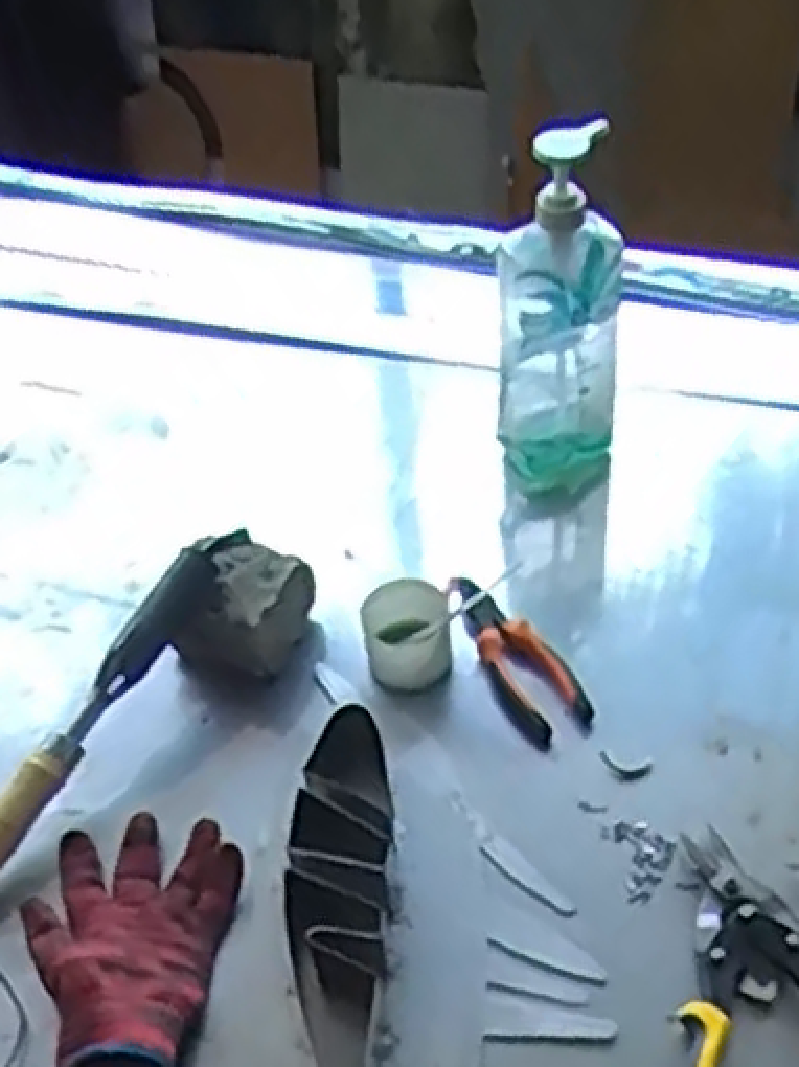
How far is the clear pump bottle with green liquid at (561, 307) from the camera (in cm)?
105.6
